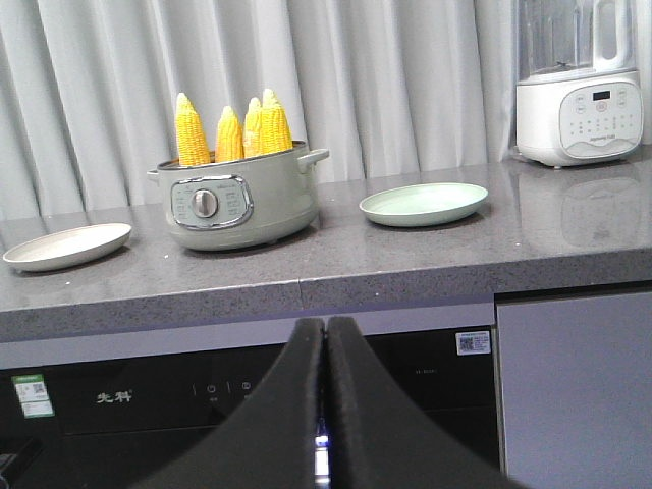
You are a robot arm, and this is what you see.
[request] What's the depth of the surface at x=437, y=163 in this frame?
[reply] approx. 119.9 cm
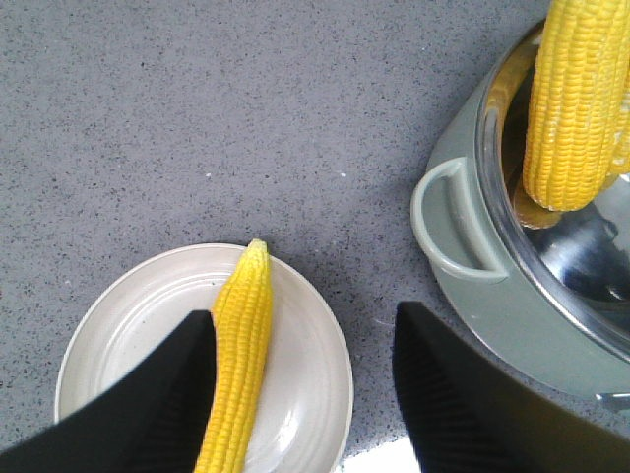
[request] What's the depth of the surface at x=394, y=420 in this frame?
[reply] approx. 35.0 cm
